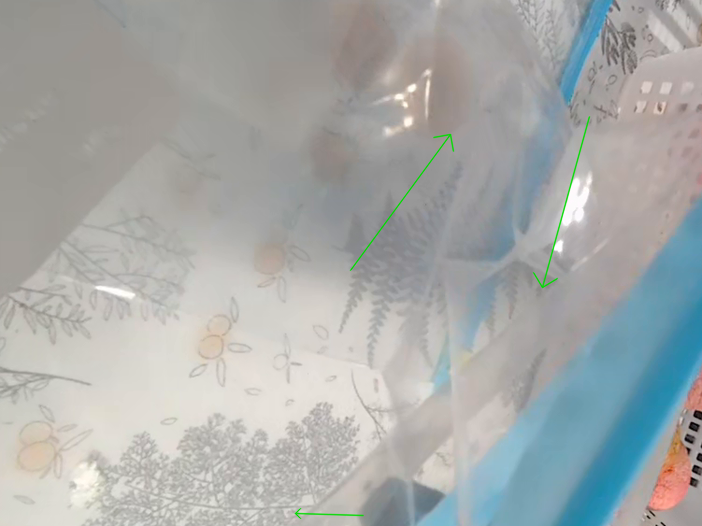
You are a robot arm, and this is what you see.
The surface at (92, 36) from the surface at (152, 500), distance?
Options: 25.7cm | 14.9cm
14.9cm
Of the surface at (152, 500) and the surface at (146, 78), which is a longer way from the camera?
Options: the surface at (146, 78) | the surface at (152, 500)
the surface at (152, 500)
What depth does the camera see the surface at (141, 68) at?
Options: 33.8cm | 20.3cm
20.3cm
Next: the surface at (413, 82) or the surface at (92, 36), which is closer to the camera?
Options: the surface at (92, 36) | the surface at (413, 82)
the surface at (92, 36)
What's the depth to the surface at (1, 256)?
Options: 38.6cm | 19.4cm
19.4cm
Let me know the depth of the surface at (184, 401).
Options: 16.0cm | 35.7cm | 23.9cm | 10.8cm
23.9cm
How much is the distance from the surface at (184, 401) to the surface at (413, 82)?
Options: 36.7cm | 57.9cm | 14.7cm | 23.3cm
14.7cm
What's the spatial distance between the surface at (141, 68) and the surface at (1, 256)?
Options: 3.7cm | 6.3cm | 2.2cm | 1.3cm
6.3cm
